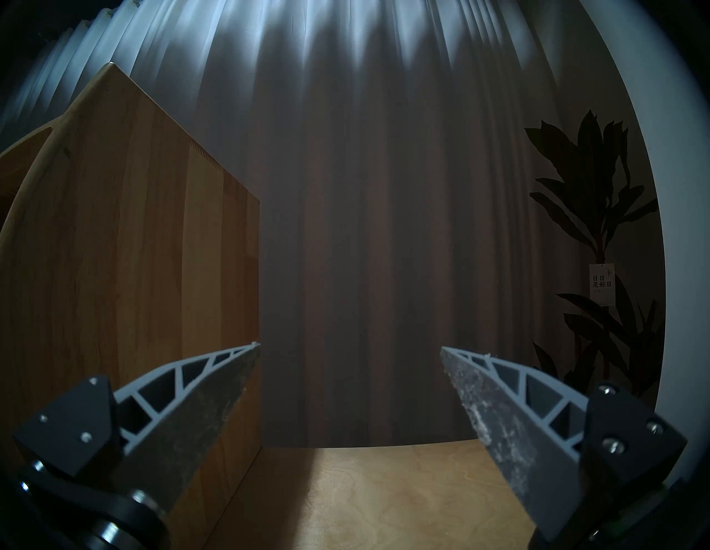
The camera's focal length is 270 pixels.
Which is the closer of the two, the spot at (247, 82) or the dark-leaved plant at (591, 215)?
The dark-leaved plant at (591, 215).
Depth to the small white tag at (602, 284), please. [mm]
611 millimeters.
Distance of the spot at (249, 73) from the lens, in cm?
102.3 centimeters.
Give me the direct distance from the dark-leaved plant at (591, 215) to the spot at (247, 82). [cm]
131.2 centimeters.
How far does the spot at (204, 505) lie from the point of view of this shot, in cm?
20.9 centimeters.
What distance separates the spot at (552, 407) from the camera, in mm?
63 millimeters.
